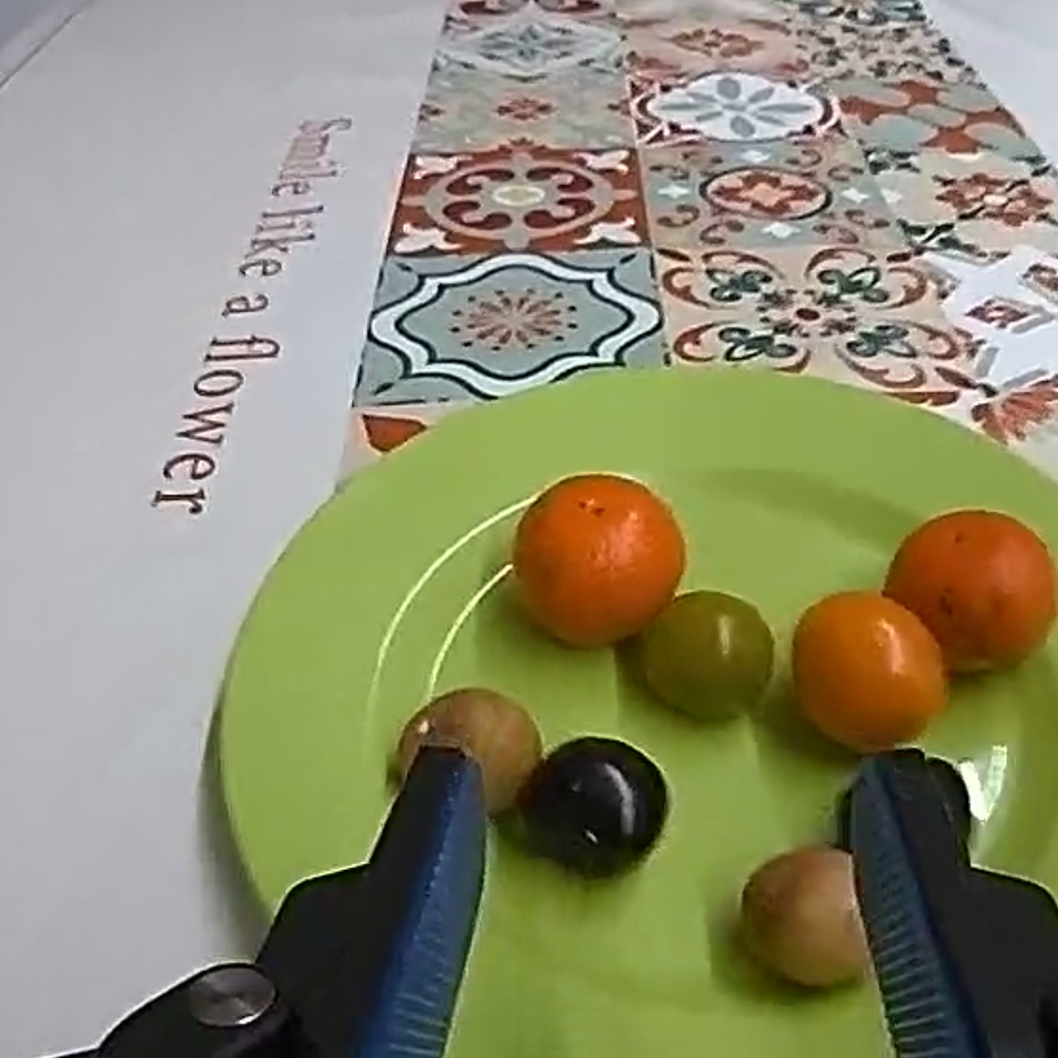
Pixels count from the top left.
Prompt: Is the green fruit located at column 706, row 653 more than 40 mm wide, edge to edge? Answer yes or no.
Response: No.

Prompt: How do the green plate and the green fruit located at column 706, row 653 compare, which is closer to the camera?
Response: green plate

Prompt: Based on this photo, what's the distance between the green plate located at column 611, row 1005 and the green fruit located at column 706, row 653, in mm? No need to be exact. Leave out the unit.
Response: 80

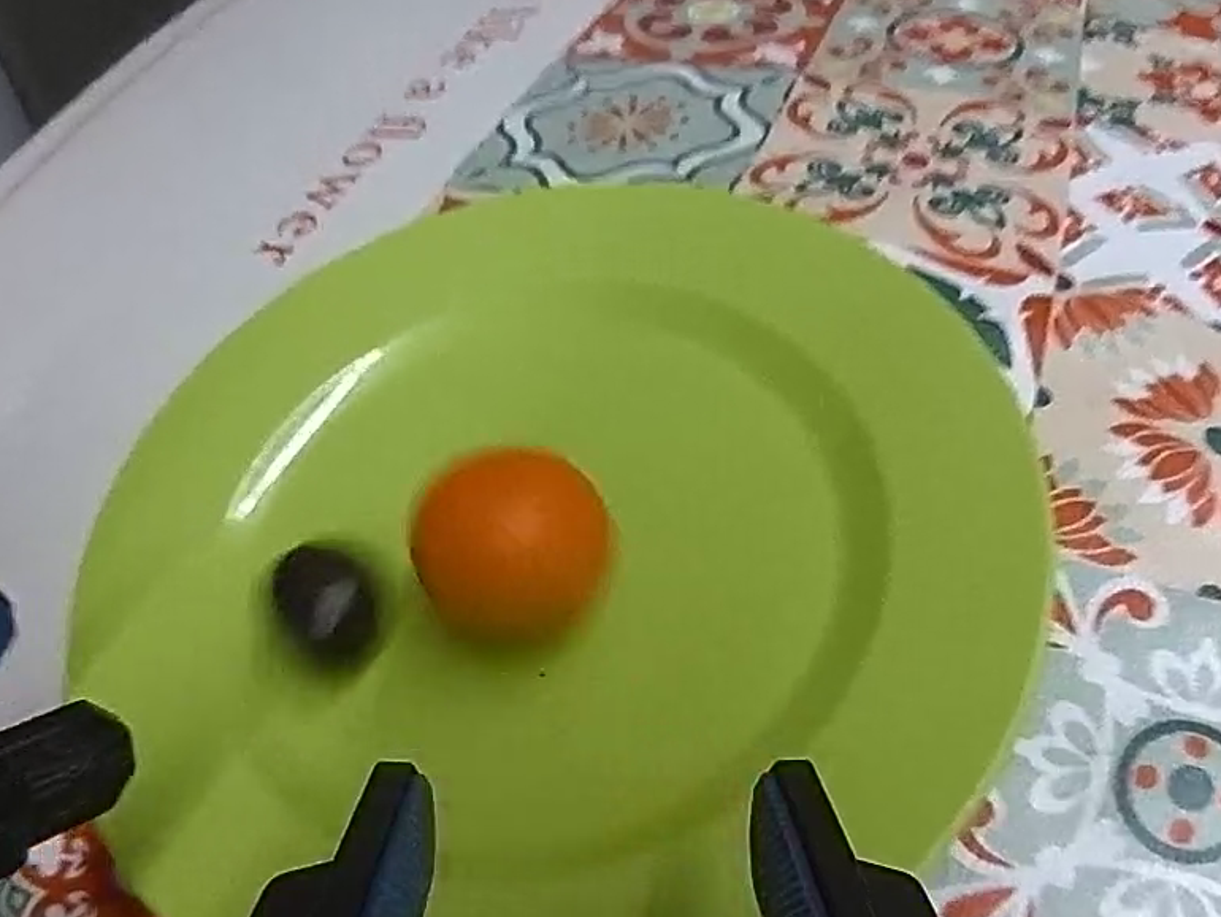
Prompt: Is the small orange located at column 511, row 529 more than 60 mm wide, edge to edge? Answer yes or no.
Response: No.

Prompt: How do the green plate and the small orange located at column 511, row 529 compare, which is closer to the camera?
Response: small orange

Prompt: Based on this photo, what's the distance between the dark fruit located at column 317, row 586 and the small orange located at column 511, row 529, in mm? No need to be exact. Leave out the unit.
Response: 43

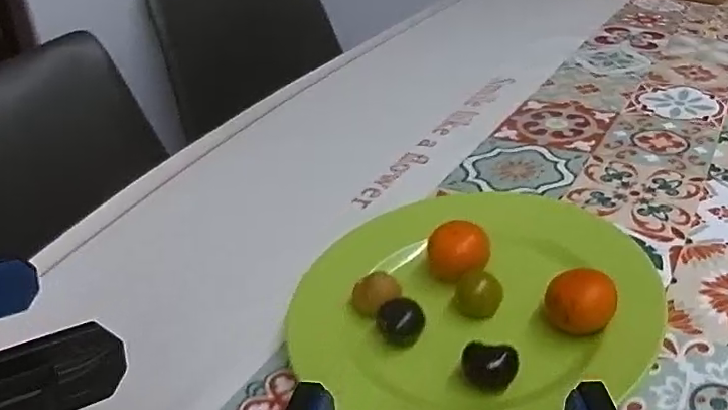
Prompt: Is the small orange fruit located at column 582, row 297 more than 30 mm wide, edge to edge? Answer yes or no.
Response: Yes.

Prompt: Based on this photo, what's the distance between the small orange fruit located at column 582, row 297 and the green fruit located at column 476, row 297, in mm? No need to be exact. Leave out the unit.
Response: 62

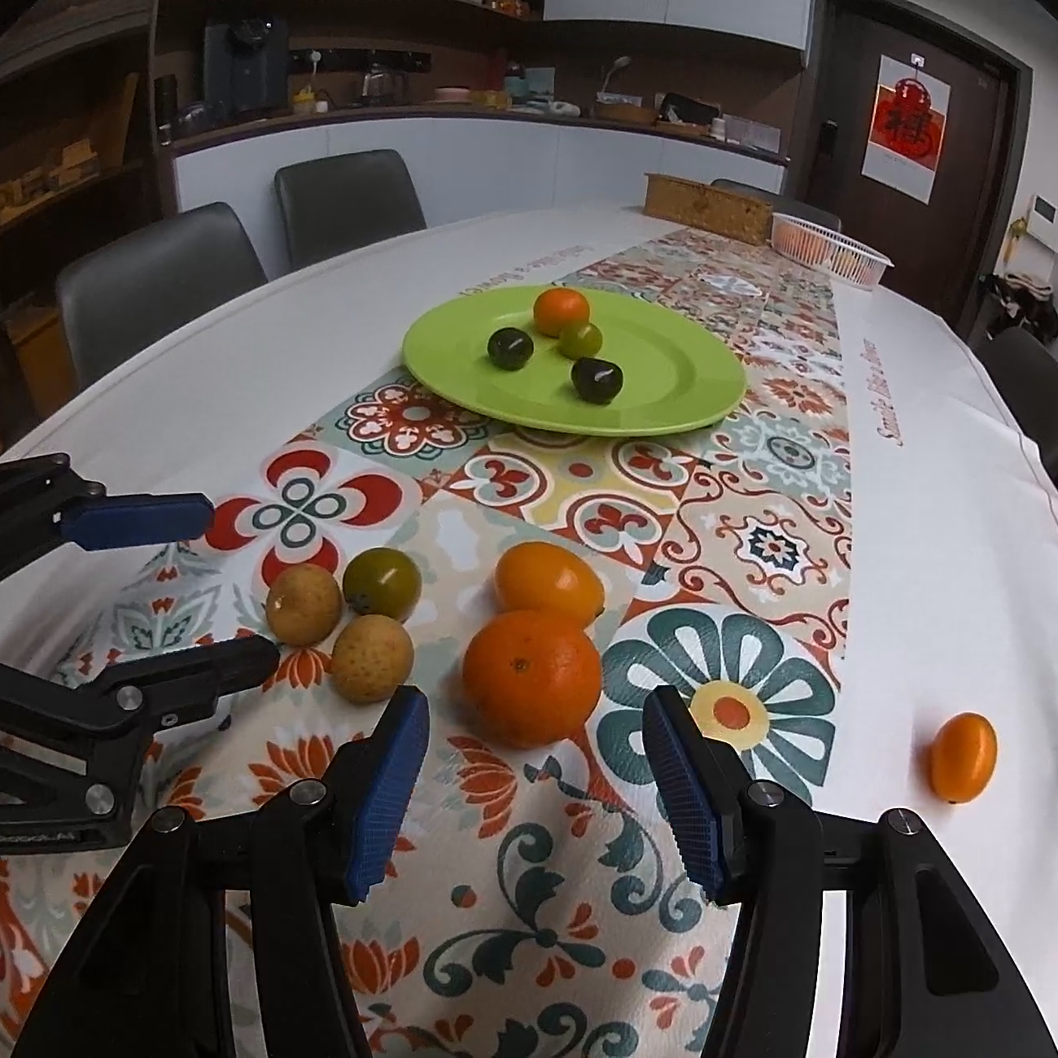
Prompt: Based on this photo, what's the distance between the small dark fruit located at column 598, row 380 and the small orange located at column 530, row 674, in mm? No need to be exact. Leave out the unit.
Response: 182

